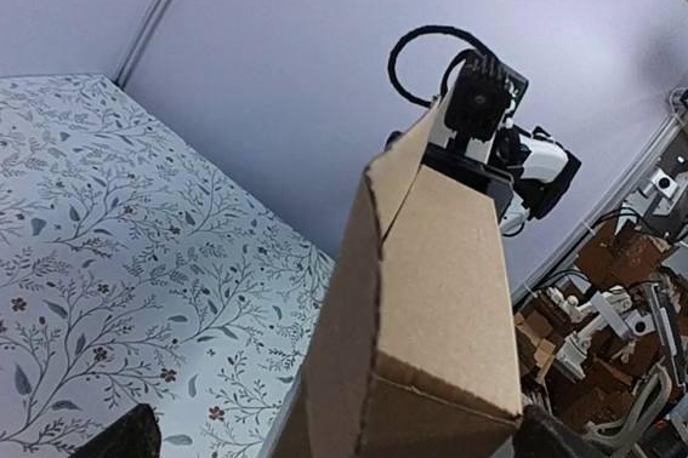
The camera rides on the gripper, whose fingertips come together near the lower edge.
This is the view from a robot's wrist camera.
### How far is the floral cloth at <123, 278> in front of your fingers, counting only the direction they point (mm)?
The fingertips would draw even with the floral cloth after a forward move of 309 mm.

### Is the floral cloth on the left or right of the gripper as seen in the photo?
The side of the gripper that the floral cloth is on is the left.

### Along the hand's own axes, what displacement gets it to the box at <408, 401> (mm)?
For the jaws to reach the box at <408, 401>, they need to travel 16 mm right, 13 mm up and 0 mm back.

